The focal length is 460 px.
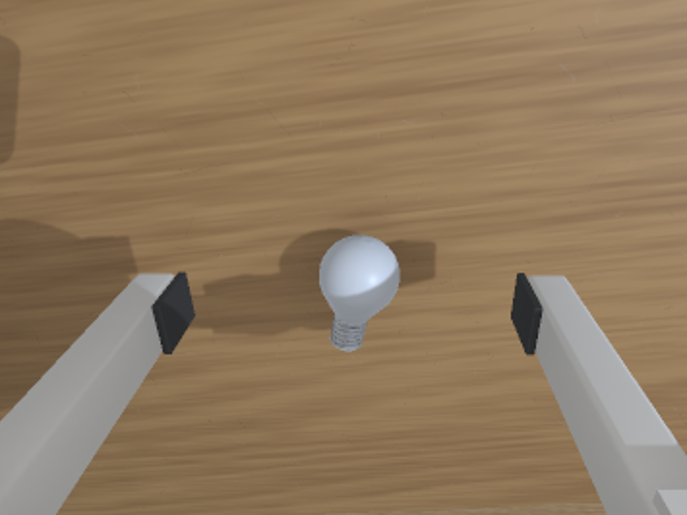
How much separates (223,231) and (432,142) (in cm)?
9.4

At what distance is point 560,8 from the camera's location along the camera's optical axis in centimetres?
14.1

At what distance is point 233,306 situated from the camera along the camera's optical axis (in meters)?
0.213

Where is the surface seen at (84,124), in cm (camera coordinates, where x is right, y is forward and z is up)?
(-9.9, 18.3, 5.2)

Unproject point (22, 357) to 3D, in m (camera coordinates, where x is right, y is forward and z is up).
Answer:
(-0.156, 0.243, -0.048)

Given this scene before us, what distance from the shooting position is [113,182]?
0.193 metres

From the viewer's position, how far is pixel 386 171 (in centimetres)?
17.5

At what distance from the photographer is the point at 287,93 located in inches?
6.56

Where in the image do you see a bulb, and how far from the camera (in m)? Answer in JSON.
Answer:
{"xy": [357, 285], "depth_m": 0.164}

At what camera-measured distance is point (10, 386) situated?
253mm

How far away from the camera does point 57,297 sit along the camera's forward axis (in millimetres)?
223

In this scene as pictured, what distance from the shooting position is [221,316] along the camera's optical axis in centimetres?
21.6

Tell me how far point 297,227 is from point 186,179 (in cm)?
4.7
